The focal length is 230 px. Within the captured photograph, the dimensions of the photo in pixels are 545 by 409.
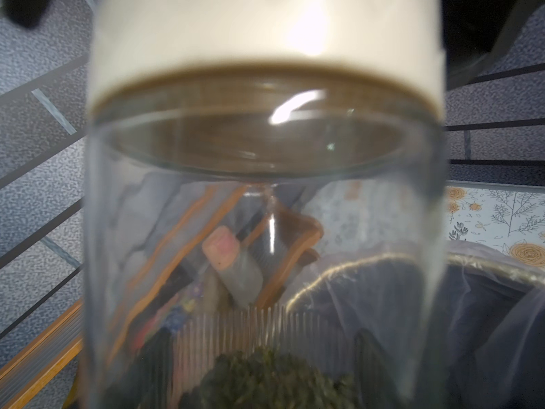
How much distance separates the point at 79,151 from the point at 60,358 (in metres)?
0.302

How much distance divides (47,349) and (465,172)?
835mm

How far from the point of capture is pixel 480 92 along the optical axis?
18.36 inches

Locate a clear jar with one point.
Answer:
(264, 230)

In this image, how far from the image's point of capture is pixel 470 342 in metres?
0.187

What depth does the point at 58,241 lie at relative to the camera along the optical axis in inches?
14.50

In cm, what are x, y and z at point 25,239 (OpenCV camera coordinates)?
(-39.6, 5.2, 34.2)

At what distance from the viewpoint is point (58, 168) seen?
14.18 inches

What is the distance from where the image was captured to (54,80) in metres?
0.346

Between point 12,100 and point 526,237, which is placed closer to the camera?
point 12,100

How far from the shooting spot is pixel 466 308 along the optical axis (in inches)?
6.85

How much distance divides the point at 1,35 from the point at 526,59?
81.3 cm

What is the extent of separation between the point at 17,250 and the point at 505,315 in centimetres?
58.1

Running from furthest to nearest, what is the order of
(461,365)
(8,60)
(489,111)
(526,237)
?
(489,111) → (526,237) → (8,60) → (461,365)

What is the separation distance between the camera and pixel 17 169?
32.8cm

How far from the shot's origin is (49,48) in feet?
1.110

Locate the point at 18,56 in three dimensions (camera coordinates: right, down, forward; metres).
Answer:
(-0.382, -0.208, 0.319)

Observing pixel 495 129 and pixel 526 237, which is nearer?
pixel 526 237
